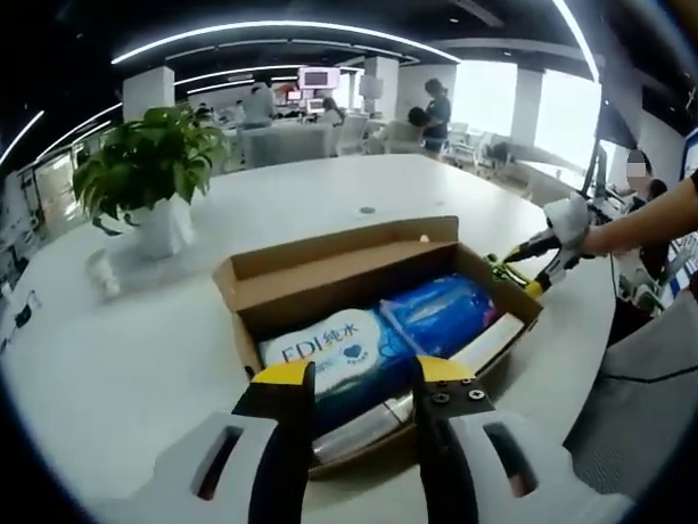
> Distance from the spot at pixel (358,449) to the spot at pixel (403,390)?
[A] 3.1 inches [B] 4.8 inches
A
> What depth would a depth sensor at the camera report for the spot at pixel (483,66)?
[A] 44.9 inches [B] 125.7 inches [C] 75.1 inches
B
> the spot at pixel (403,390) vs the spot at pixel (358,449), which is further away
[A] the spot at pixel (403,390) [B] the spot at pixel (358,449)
A
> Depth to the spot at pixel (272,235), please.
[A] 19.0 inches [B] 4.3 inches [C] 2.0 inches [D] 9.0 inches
A
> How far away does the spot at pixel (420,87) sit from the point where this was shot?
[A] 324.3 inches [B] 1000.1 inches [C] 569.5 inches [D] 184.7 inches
D
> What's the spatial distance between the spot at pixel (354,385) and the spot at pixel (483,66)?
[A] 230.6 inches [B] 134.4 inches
A
